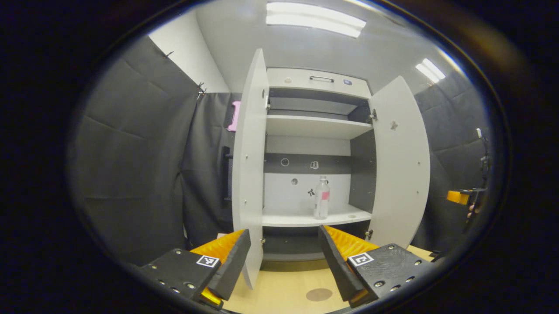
The picture puts the point at (183, 140) at a depth of 1036 mm.
Along the camera's viewing axis, the point at (255, 68) is 283 mm out.
In the real scene, the point at (175, 138) and the point at (183, 140) are separated by 103 mm, point to point.
From the look of it, the point at (352, 136) is 726 mm from the camera.
Seen from the camera, the point at (175, 138) lies at a depth of 935 mm.
